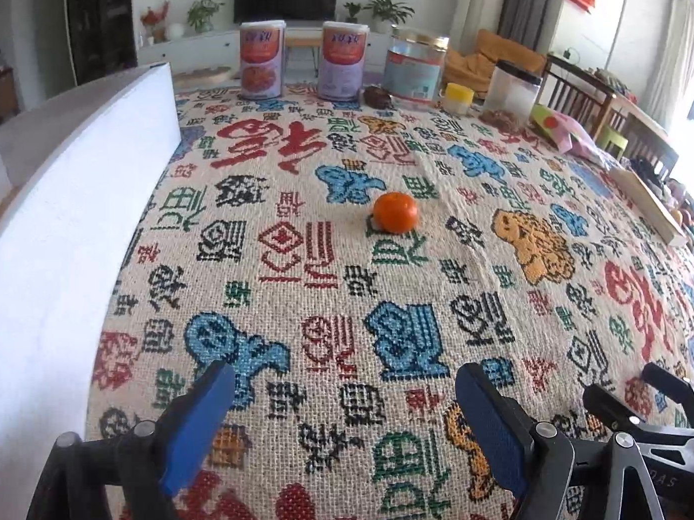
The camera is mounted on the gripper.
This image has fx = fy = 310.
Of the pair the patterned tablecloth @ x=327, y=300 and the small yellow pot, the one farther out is the small yellow pot.
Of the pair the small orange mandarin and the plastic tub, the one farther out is the plastic tub.
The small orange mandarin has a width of 0.035m.
